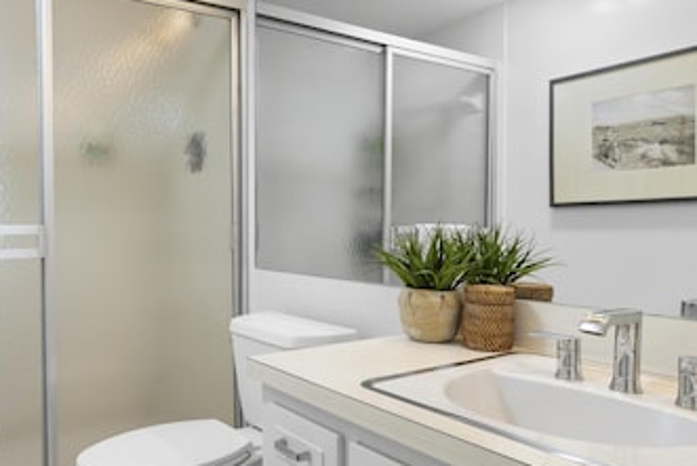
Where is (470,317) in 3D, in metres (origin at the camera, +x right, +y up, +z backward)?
(0.25, -0.18, -1.32)

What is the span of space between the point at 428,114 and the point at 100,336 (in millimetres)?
1363

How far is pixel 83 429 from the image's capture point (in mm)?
2001

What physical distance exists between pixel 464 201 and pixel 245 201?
3.70 feet

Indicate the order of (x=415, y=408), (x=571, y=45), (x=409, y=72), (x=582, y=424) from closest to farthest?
1. (x=415, y=408)
2. (x=582, y=424)
3. (x=571, y=45)
4. (x=409, y=72)

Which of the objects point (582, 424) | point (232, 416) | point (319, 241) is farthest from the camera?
point (232, 416)

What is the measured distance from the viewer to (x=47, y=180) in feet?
6.18

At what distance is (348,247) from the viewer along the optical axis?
1.81 metres

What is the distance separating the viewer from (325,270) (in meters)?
1.91

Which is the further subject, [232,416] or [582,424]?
[232,416]

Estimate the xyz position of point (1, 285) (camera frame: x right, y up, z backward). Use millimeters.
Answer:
(-1128, -171, -1817)

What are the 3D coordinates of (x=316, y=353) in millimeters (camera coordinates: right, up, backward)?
(-72, -252, -1252)

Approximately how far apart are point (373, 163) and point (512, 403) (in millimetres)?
836

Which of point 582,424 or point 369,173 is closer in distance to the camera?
point 582,424

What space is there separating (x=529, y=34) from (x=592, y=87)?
183mm

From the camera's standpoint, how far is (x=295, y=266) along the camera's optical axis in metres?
2.05

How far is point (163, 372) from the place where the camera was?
7.18ft

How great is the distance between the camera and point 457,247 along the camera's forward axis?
1369 mm

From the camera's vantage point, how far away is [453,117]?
4.83ft

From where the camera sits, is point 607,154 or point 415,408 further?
point 607,154

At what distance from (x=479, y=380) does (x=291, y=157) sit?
1.20 m

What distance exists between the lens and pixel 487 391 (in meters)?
1.13

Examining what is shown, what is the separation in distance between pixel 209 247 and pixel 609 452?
1765 mm
